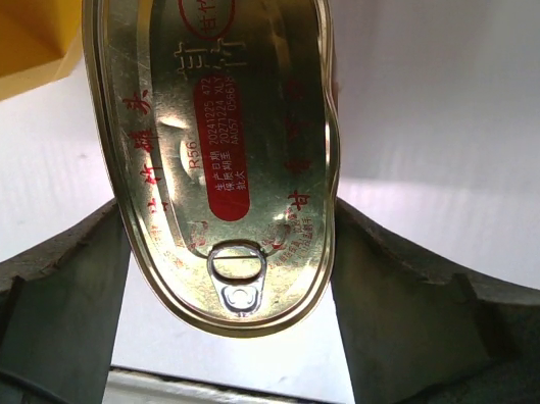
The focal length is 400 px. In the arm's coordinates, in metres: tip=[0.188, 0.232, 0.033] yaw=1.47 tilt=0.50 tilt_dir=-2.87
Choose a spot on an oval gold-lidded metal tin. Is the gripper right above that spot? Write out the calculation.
Oval gold-lidded metal tin: pixel (207, 29)
Where the gripper would land: (230, 204)
Gap right in the picture ≈ -0.001 m
Gap up in the picture ≈ 0.065 m
Picture right, in the arm's axes = (cos(yaw), sin(yaw)) = (cos(1.47), sin(1.47)) = (0.101, 0.995)
Picture up, in the arm's axes = (-sin(yaw), cos(yaw)) = (-0.995, 0.101)
Move = gap right × picture right + gap up × picture up = -0.001 × (0.101, 0.995) + 0.065 × (-0.995, 0.101) = (-0.065, 0.006) m
Target = tip + move = (0.188, 0.232) + (-0.065, 0.006) = (0.123, 0.238) m
Distance to move = √((-0.065)² + 0.006²) = 0.065 m
Lined up (within 0.02 m)? 0.065 ≥ 0.02, so no
